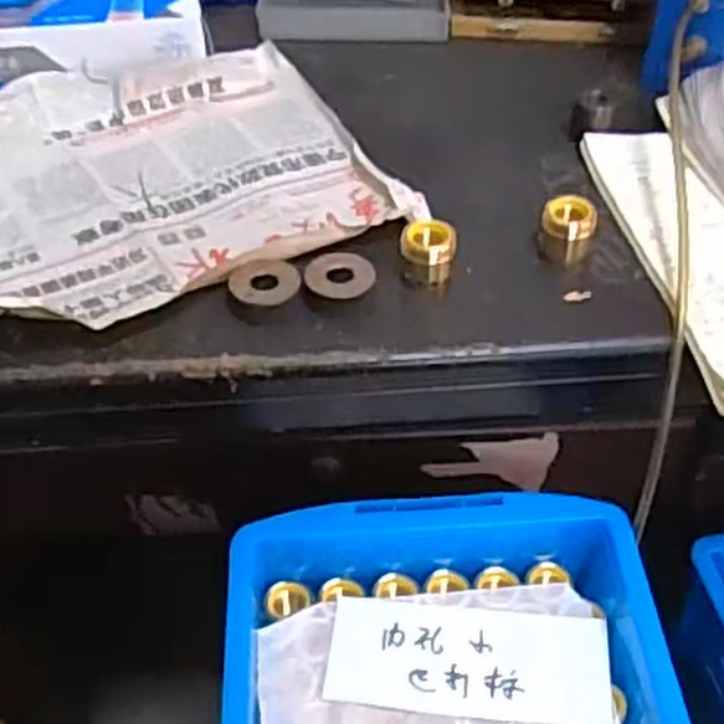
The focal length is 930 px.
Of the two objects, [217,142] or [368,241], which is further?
[217,142]

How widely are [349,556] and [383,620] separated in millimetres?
59

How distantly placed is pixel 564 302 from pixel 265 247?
0.180m

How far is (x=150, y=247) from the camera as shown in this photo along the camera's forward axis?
57.8 cm

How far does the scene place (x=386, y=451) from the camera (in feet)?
2.271

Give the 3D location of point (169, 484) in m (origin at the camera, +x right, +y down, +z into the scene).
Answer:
(-0.139, 0.093, 0.683)

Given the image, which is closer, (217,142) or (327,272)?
(327,272)

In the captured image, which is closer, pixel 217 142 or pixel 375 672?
pixel 375 672

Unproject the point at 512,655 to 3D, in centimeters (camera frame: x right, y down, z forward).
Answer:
(9.0, 17.5, 53.0)

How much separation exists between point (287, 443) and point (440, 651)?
0.199 m

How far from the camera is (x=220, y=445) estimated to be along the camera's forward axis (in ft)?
2.168

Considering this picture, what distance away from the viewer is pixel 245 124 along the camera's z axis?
0.676 metres

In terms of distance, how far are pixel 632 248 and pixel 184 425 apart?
1.050 ft

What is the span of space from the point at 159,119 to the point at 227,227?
13.6 centimetres

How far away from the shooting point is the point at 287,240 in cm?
58.1

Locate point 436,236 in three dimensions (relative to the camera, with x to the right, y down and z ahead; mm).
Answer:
(45, -70, 542)

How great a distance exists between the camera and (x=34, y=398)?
516 mm

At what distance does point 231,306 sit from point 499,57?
350 mm

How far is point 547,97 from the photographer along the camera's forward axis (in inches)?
27.55

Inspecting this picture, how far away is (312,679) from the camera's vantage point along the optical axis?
520 millimetres

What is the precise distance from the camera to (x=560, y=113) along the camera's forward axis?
2.231ft
